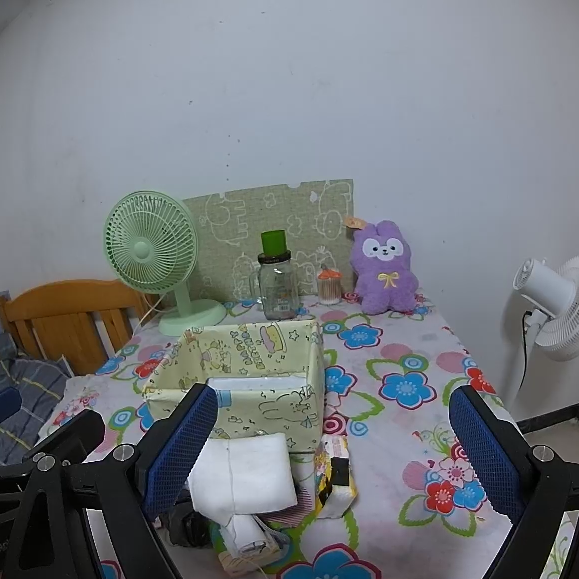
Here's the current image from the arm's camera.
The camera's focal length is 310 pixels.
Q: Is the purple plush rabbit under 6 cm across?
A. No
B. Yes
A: A
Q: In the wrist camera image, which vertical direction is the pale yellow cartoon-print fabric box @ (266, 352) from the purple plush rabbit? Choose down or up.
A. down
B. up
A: A
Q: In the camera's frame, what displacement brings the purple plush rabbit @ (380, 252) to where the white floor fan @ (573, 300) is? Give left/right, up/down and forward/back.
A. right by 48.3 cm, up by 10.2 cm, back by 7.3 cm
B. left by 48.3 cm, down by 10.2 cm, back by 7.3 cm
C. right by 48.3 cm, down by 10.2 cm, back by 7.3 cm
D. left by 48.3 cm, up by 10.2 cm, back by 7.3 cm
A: C
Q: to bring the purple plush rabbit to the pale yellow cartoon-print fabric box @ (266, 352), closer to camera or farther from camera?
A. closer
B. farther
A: A
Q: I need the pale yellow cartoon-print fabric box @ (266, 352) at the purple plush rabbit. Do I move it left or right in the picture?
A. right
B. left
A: A
